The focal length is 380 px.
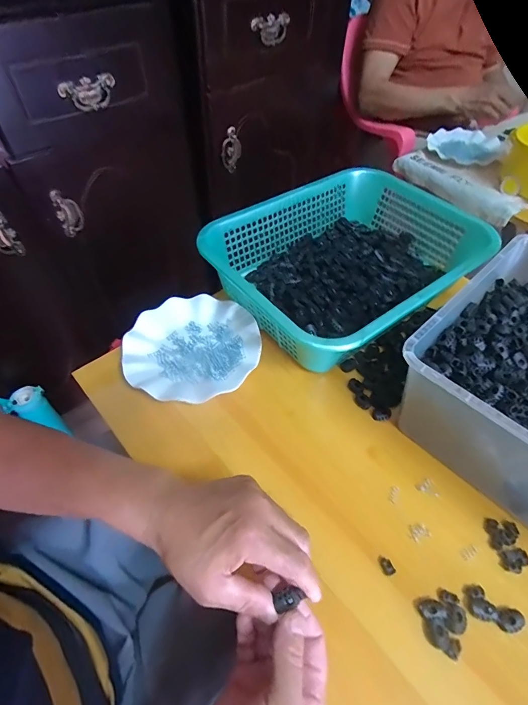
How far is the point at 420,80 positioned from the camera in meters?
1.08

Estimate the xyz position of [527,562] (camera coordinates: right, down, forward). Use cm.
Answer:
(25.8, 20.5, 36.9)

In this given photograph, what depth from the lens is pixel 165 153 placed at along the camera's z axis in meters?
0.72

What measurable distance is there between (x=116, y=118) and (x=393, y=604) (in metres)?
0.79

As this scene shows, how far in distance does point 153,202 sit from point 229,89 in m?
0.26

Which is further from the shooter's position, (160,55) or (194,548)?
(160,55)

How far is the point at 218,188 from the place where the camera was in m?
0.84

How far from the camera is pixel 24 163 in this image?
58.6 cm

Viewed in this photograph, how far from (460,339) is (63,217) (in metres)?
0.68

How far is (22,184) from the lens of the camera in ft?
1.96

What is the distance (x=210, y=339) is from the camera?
1.767 feet

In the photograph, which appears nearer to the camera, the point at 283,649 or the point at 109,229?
the point at 283,649

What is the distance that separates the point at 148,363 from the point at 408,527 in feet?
1.20

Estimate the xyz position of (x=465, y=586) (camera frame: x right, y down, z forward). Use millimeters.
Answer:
(192, 222, 358)

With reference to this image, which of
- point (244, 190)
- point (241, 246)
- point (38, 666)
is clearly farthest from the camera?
point (244, 190)

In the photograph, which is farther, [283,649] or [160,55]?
[160,55]

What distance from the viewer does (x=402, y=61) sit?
1.03 meters

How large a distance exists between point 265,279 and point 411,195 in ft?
0.97

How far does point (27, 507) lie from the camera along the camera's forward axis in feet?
1.05

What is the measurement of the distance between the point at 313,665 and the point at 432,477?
0.22 metres

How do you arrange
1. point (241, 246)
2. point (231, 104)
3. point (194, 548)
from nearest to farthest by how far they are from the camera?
point (194, 548) < point (241, 246) < point (231, 104)

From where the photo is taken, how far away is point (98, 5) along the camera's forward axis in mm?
537

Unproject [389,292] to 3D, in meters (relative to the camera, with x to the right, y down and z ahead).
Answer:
(0.190, -0.090, 0.567)
